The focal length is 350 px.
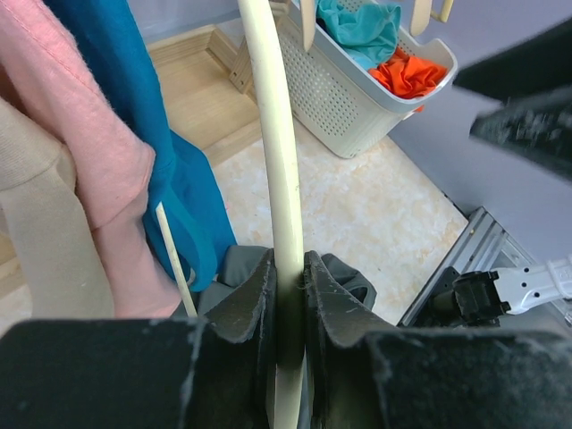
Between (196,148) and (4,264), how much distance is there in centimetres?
28.8

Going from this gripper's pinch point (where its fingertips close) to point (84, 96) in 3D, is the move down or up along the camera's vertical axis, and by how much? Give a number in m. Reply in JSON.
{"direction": "up", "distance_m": 0.064}

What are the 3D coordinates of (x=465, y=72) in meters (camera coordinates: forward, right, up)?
(0.213, 0.108, 0.088)

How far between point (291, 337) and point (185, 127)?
569 millimetres

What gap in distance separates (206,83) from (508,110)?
0.618 meters

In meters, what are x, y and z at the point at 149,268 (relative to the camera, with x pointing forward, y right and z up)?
(0.225, -0.091, -0.035)

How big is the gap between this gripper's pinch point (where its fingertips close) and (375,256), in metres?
0.536

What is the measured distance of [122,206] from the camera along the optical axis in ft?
0.531

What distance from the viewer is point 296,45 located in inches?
23.97

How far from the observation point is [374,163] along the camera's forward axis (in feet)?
2.493

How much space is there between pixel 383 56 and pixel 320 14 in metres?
0.161

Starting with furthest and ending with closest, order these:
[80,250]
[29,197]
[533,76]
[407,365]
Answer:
[533,76] → [80,250] → [29,197] → [407,365]

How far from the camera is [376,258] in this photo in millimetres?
657

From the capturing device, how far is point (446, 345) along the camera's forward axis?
0.032 metres

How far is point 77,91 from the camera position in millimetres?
128

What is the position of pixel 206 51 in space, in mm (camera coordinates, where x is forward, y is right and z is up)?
(711, -172, 335)

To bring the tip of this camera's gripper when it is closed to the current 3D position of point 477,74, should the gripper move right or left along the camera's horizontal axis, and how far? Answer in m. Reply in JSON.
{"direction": "right", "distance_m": 0.114}

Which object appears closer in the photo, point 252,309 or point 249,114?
point 252,309

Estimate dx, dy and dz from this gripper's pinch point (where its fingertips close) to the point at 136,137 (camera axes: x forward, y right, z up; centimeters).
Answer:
(0.6, -7.0, 5.4)

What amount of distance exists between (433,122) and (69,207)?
800 millimetres

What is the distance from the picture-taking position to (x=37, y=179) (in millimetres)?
128

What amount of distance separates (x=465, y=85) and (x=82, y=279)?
24.6cm

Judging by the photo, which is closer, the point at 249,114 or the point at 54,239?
the point at 54,239

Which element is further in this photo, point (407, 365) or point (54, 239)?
point (54, 239)

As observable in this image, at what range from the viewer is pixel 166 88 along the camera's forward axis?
25.22 inches

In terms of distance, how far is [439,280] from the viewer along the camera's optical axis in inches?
26.92

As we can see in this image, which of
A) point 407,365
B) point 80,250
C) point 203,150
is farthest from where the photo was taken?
point 203,150
